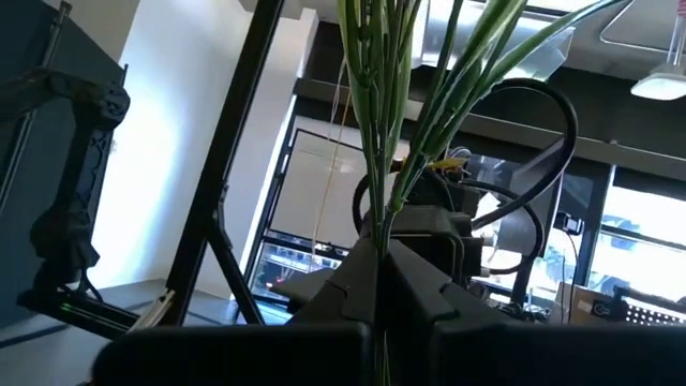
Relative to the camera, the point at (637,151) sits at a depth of 3.0 metres.
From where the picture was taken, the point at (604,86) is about 3.1 metres away.
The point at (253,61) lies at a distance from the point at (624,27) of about 3.1 metres.
